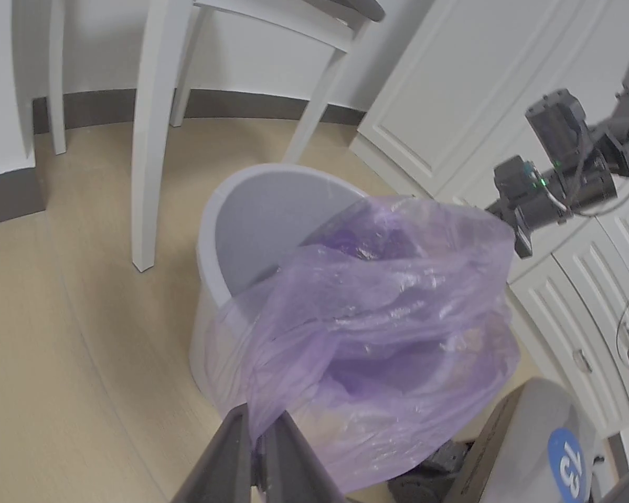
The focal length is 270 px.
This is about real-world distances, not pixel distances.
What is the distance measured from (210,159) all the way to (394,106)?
705mm

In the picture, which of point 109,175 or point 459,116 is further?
point 459,116

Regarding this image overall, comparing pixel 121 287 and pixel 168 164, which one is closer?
pixel 121 287

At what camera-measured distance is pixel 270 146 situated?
0.817 metres

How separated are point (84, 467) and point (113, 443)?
44 mm

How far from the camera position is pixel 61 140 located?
382 mm

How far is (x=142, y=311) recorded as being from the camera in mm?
322

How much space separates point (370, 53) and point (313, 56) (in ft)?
1.058

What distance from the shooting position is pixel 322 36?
316 millimetres

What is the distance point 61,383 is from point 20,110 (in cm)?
40.2

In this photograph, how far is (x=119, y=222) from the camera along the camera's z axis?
38.7cm

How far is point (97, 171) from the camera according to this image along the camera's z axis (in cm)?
42.7

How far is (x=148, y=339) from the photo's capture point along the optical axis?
0.997 ft

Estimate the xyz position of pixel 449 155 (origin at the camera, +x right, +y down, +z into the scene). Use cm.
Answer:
(46.6, -32.3, 88.3)

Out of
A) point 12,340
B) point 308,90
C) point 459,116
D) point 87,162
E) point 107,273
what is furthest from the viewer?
point 308,90

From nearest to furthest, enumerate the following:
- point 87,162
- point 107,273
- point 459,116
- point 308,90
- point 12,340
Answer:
point 12,340 < point 107,273 < point 87,162 < point 459,116 < point 308,90

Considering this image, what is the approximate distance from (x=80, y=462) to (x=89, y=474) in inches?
0.68

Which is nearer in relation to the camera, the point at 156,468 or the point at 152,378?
the point at 156,468

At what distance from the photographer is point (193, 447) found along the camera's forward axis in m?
0.253

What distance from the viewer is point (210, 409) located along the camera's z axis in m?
0.293

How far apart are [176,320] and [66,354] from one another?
0.158 meters

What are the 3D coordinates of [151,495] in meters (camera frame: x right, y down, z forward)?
(-0.162, 0.270, 0.190)

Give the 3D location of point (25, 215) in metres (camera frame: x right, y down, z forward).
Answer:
(-0.473, -0.071, 0.290)
